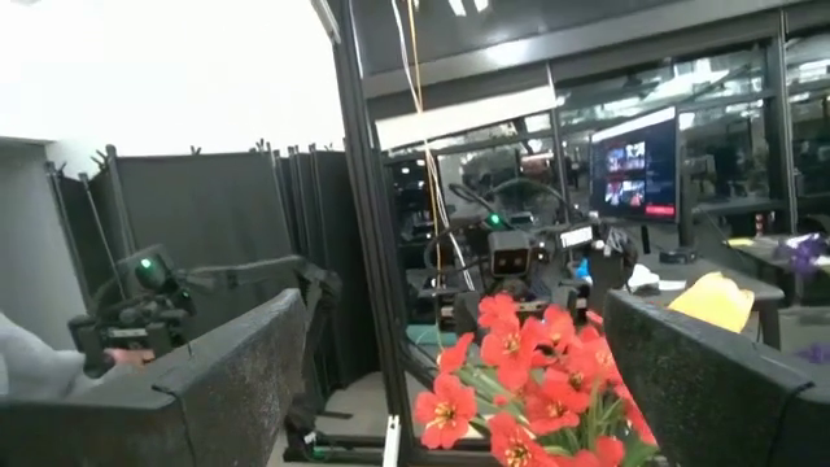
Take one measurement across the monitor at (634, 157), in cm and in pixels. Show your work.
Real span ≈ 30.8 cm
Edges: (634, 119), (634, 219)
Apparent span = 219 - 119 = 100 px
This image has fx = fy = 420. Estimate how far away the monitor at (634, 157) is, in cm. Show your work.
Distance from the camera = focal length × real span / apparent span = 420 × 30.8 / 100 = 129.4 cm
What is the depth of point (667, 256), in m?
1.46
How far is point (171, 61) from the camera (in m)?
2.21
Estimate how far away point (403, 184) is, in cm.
370.8
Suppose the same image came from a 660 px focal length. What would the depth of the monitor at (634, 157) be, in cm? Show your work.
Distance from the camera = focal length × real span / apparent span = 660 × 30.8 / 100 = 203.3 cm
